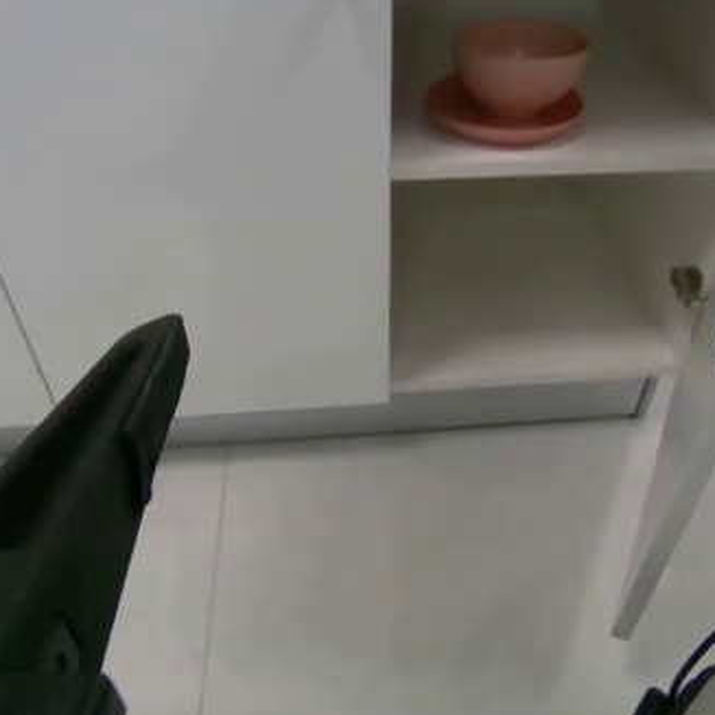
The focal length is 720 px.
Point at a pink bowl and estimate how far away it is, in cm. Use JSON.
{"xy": [514, 75], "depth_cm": 71.4}
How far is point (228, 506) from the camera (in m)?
0.889
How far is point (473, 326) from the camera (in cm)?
95.6
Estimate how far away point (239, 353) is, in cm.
80.1
